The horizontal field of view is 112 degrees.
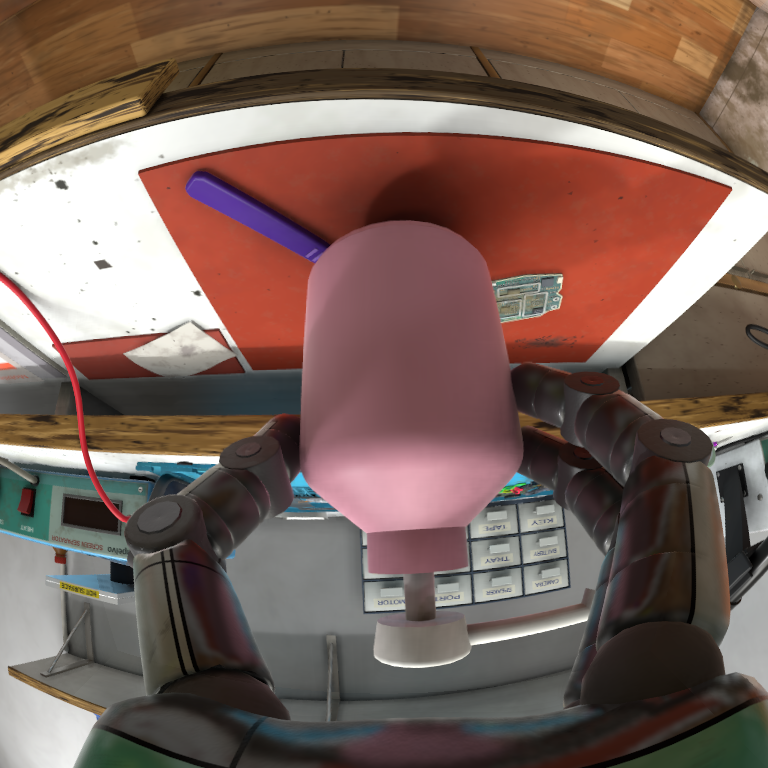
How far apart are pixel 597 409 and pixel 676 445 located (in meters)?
0.025

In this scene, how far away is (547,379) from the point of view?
105 mm

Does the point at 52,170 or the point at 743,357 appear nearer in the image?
the point at 52,170

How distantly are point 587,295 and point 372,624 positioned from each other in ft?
2.509

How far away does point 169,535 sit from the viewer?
0.072 m

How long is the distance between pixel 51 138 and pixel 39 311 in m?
0.132

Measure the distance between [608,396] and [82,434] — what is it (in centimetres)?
28.0

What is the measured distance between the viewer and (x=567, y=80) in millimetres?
538

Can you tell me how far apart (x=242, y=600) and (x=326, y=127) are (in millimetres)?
866

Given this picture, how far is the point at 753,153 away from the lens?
1.581 ft

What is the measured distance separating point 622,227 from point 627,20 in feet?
2.685

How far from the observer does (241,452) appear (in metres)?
0.105

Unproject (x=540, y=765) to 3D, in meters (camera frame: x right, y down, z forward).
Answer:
(0.012, 0.030, 0.019)

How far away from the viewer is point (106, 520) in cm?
27.8

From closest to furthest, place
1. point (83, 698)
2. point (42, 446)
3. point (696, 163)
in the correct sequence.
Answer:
point (696, 163) < point (42, 446) < point (83, 698)

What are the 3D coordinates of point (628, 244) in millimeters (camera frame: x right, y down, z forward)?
(124, -71, 165)

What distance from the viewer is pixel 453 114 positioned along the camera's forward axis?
110mm

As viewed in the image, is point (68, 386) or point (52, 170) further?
point (68, 386)

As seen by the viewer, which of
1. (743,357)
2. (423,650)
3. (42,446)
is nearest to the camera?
(423,650)

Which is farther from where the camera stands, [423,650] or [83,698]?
[83,698]

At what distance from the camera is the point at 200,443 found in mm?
226

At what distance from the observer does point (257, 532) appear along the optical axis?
2.559 feet

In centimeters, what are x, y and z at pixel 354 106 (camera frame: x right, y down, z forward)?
(-1.0, -9.1, 10.7)
